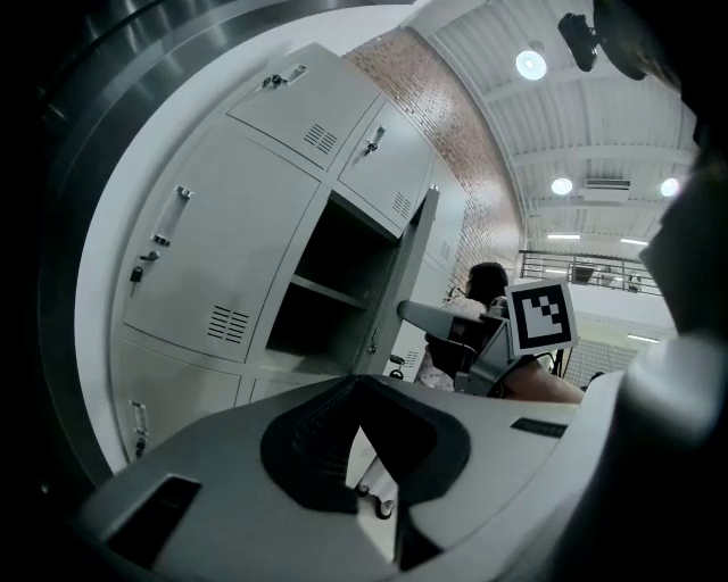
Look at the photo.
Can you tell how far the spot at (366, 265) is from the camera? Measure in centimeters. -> 56.1 centimeters
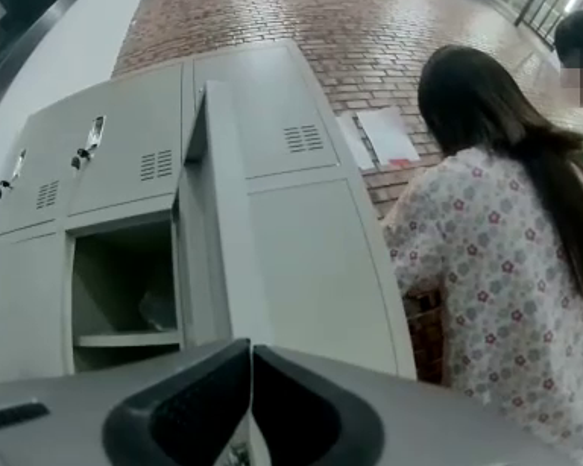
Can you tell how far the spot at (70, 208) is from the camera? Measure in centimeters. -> 32.7 centimeters
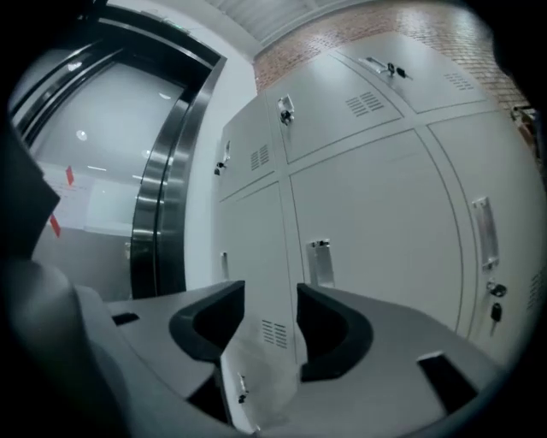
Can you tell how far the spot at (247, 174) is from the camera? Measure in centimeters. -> 36.1 centimeters
